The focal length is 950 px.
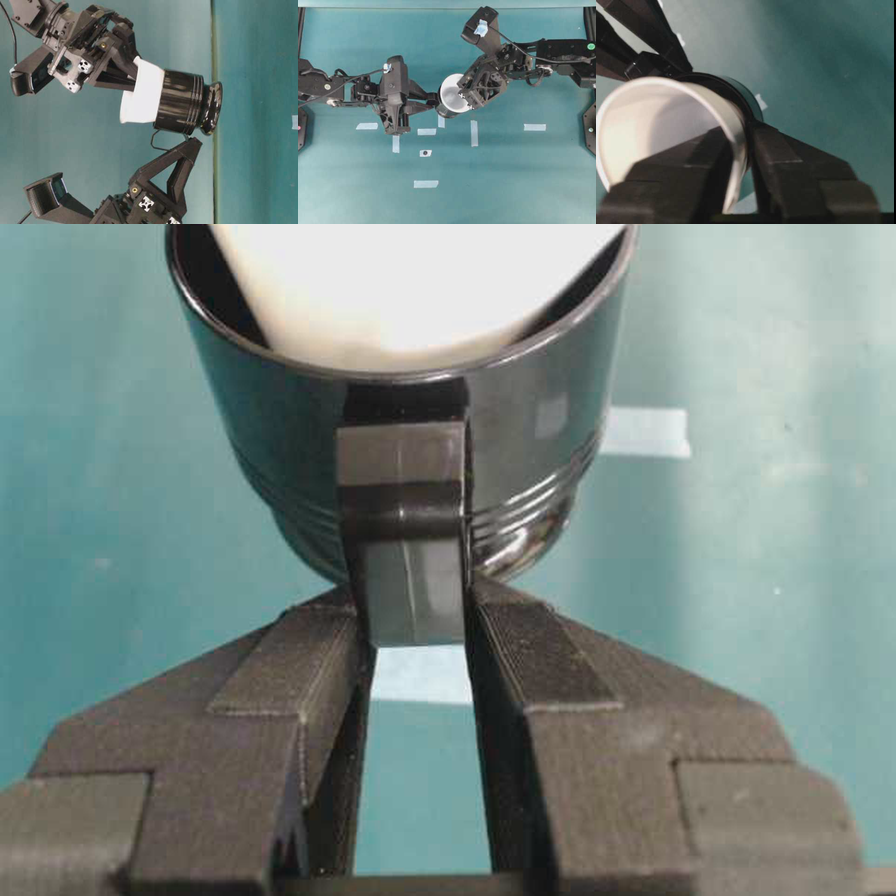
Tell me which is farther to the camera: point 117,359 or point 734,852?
point 117,359

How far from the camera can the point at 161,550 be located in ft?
0.982

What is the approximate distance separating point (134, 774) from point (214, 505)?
23.4 centimetres

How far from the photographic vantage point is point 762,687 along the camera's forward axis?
0.279 m

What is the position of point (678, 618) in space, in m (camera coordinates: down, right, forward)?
(0.018, 0.069, 0.287)

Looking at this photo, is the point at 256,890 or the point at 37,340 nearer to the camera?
the point at 256,890

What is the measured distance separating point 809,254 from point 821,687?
0.160 meters

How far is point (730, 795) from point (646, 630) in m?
0.214

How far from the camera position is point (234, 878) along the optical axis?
0.223 ft

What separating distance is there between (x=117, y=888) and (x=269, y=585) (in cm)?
22.7

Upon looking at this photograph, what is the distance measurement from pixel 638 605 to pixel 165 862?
233mm

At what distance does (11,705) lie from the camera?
0.280 meters

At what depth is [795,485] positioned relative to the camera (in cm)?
30.4

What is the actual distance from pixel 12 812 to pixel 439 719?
20.6 centimetres

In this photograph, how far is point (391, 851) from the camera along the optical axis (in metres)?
0.262

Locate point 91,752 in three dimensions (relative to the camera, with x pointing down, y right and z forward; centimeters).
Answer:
(1.7, -3.1, 8.1)

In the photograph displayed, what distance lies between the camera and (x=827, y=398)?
0.317 metres

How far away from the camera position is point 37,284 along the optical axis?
0.338 meters

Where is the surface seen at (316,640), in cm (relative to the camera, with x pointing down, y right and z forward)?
(1.0, -1.6, 11.1)

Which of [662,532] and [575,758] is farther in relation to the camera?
[662,532]

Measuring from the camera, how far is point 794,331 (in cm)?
32.7
